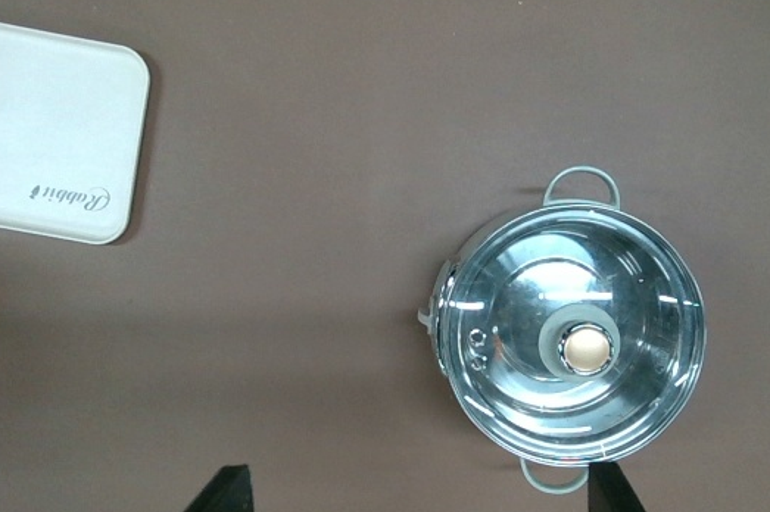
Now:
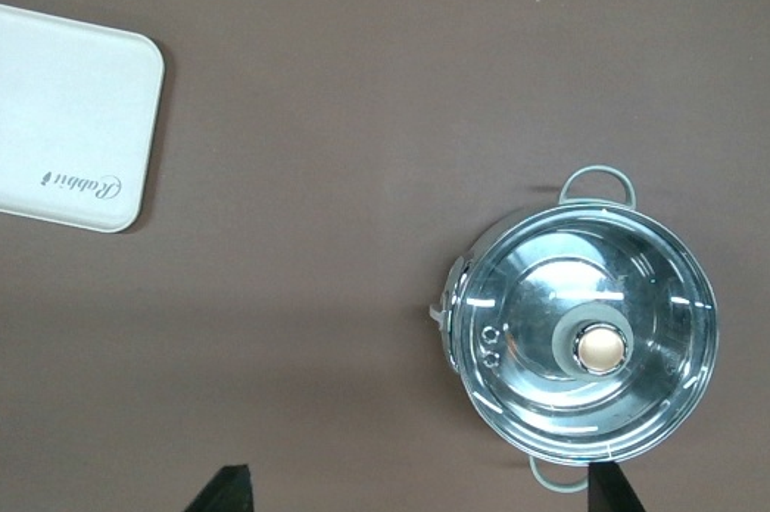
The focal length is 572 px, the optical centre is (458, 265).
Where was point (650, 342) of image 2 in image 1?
[639, 341]
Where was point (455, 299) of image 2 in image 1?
[442, 302]
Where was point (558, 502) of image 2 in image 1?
[551, 503]
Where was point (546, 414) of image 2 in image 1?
[536, 415]
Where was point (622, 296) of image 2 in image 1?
[609, 296]
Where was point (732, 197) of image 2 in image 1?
[719, 195]
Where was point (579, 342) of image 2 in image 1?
[565, 342]
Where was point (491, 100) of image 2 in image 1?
[475, 104]
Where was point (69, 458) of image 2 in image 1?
[64, 469]
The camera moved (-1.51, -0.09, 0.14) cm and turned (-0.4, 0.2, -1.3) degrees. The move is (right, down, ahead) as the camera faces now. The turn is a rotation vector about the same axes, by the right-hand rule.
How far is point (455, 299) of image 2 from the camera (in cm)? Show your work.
In image 1: (442, 302)
Lens distortion: small
Without the rotation = (442, 302) rotated by (0.4, -0.2, 1.3) degrees = (439, 298)
Shift in x = 439 − 455 = -16 px
Pixels from centre = 439 − 458 = -19 px
Depth = (focal length × move right − pixels from centre × move ahead) / shift = (572 × (-1.51) − (-19) × 0.14) / (-16) = (-863.72 − (-2.66)) / (-16) = -861.06 / (-16) = 53.8 cm
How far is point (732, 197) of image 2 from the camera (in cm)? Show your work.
In image 1: (719, 195)
Lens distortion: small
Without the rotation = (719, 195) rotated by (0.4, -0.2, 1.3) degrees = (718, 197)
Shift in x = 718 − 732 = -14 px
Pixels from centre = 718 − 458 = 260 px
Depth = (focal length × move right − pixels from centre × move ahead) / shift = (572 × (-1.51) − 260 × 0.14) / (-14) = (-863.72 − 36.4) / (-14) = -900.12 / (-14) = 64.3 cm
